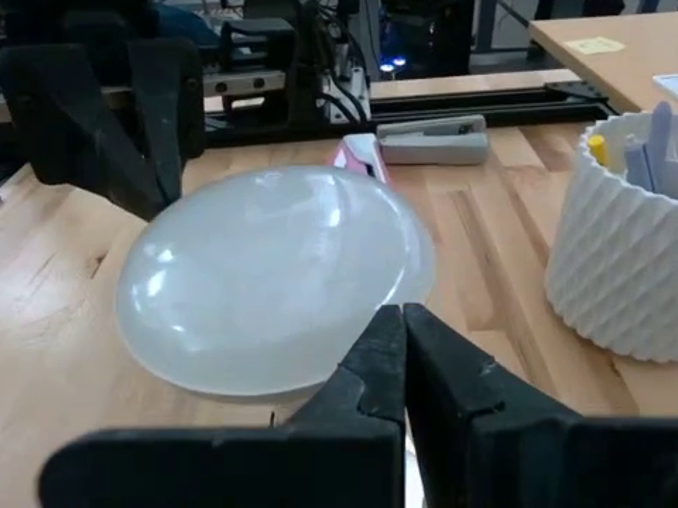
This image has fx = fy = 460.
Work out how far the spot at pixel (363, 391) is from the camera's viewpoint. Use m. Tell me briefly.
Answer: Maybe 0.065m.
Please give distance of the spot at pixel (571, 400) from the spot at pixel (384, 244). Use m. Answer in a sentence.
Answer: It comes to 0.208m.
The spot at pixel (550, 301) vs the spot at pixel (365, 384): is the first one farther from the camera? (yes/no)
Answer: Yes.
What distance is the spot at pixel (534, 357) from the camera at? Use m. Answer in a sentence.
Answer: I'd say 0.298m.
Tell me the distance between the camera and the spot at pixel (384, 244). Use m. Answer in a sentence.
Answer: That's 0.135m.
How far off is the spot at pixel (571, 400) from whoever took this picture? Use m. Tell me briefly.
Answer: Maybe 0.272m.
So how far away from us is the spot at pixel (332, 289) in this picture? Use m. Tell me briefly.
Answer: About 0.127m from the camera.
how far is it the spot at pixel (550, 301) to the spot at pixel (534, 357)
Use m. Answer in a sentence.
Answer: It's about 0.048m.
